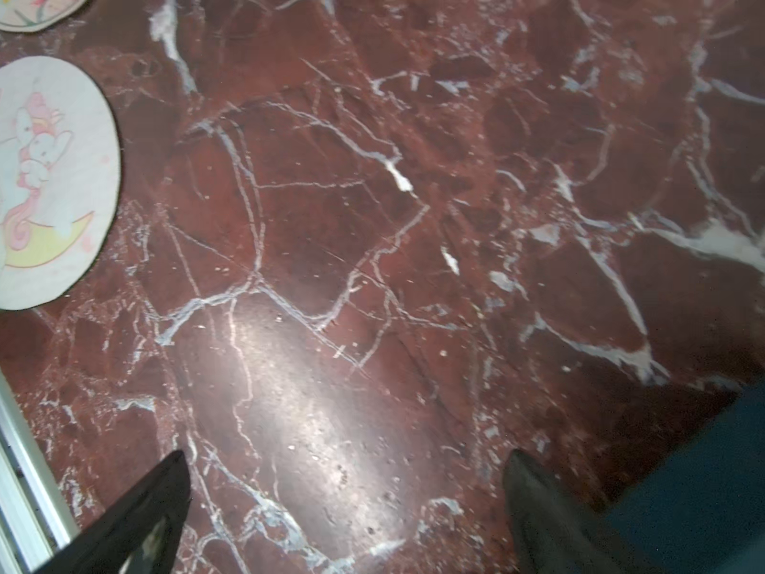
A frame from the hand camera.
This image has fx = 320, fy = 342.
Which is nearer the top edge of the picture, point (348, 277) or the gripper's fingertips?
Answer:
point (348, 277)
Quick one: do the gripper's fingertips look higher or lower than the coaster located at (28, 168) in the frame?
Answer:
lower
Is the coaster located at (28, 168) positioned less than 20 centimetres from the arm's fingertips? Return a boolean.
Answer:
false
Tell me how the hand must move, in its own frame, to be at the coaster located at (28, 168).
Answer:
left by 24.0 centimetres; up by 5.1 centimetres; forward by 18.9 centimetres
